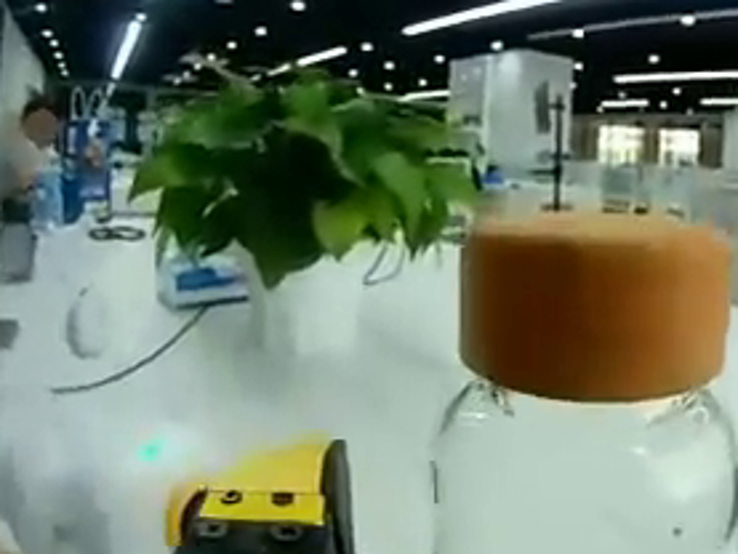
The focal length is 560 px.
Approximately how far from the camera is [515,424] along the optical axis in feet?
0.245

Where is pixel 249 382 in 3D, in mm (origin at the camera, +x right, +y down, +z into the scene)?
(-125, 106, 554)

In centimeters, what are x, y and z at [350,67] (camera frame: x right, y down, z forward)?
(-25.8, -203.0, 534.9)

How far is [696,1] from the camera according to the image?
348.4 cm

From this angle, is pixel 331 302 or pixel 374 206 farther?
pixel 331 302

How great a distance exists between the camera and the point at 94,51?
5485 mm

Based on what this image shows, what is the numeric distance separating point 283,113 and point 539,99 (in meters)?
4.535

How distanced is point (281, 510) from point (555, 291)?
0.192 feet

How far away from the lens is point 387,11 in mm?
4801

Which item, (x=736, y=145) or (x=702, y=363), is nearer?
(x=702, y=363)

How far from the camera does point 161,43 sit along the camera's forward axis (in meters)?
5.286

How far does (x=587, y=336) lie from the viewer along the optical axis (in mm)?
67

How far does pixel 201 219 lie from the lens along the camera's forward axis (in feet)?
1.839

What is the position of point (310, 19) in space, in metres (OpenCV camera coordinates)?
(-0.686, -2.385, 5.026)

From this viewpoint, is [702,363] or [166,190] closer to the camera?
[702,363]

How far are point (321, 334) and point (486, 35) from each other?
479.6 centimetres

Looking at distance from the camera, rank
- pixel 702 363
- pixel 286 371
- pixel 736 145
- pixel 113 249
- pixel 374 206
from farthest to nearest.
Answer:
pixel 736 145
pixel 113 249
pixel 286 371
pixel 374 206
pixel 702 363

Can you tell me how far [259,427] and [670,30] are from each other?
185.00 inches

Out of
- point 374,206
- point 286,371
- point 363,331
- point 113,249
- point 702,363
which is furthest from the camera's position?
point 113,249

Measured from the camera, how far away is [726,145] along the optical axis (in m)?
3.779

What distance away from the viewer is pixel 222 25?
17.185ft

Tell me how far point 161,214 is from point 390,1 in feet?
15.525

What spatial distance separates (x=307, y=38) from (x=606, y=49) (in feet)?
9.564
